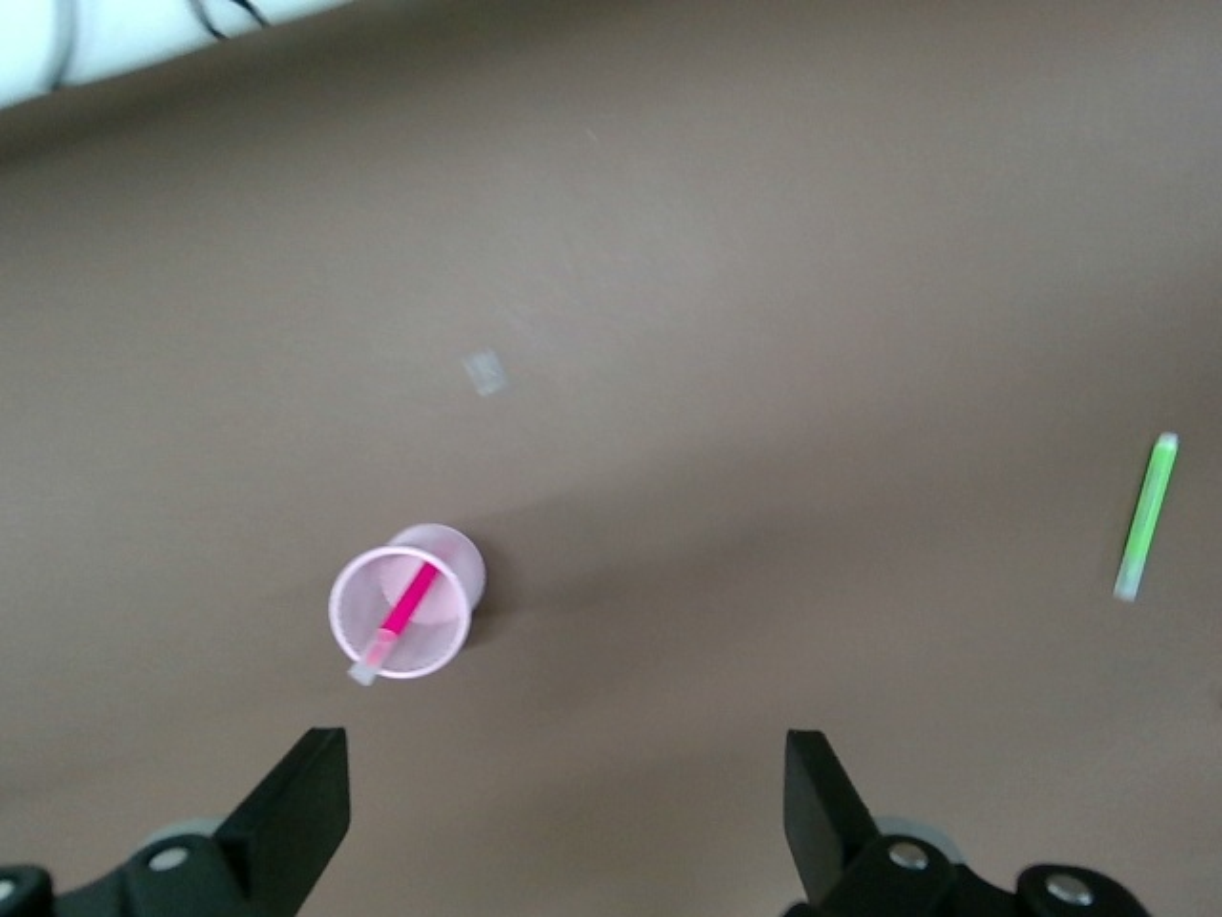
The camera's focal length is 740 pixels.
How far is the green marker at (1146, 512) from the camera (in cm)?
59.4
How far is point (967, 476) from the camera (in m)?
0.58
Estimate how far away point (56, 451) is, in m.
0.55
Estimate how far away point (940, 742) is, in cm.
61.1
